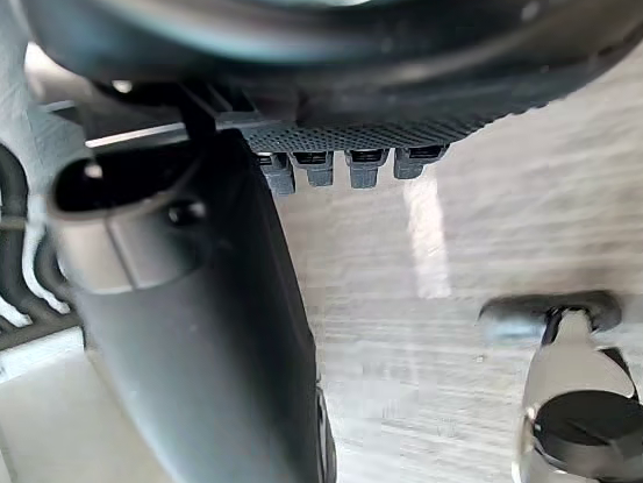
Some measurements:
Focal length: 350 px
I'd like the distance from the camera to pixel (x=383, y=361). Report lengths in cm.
Approx. 76.6 cm.

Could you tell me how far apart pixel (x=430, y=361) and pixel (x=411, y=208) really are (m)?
Approx. 0.315 m.

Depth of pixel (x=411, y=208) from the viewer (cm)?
Approx. 66.5 cm.

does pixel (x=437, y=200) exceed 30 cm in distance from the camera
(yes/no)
Yes.

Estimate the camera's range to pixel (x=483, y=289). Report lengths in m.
Approx. 0.620 m.

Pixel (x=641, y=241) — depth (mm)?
Approx. 491 mm.

